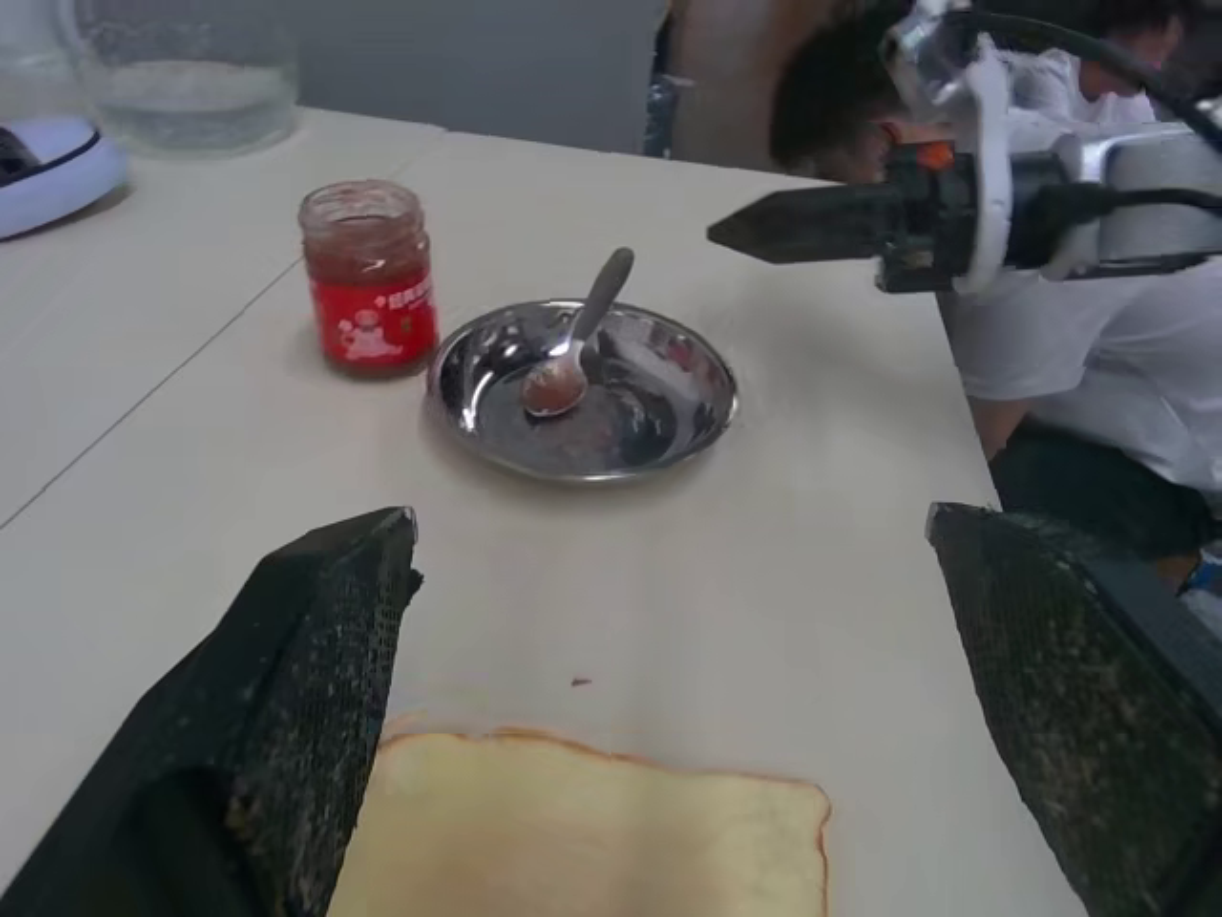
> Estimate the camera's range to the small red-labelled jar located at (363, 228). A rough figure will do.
Its depth is about 33 cm.
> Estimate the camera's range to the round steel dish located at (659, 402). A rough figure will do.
Its depth is about 36 cm.
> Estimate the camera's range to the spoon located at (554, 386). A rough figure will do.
Its depth is about 36 cm.
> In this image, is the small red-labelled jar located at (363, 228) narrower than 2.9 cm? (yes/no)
no
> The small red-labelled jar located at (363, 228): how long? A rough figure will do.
Around 9 cm long.
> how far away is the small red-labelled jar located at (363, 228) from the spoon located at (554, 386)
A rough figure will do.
About 11 cm.
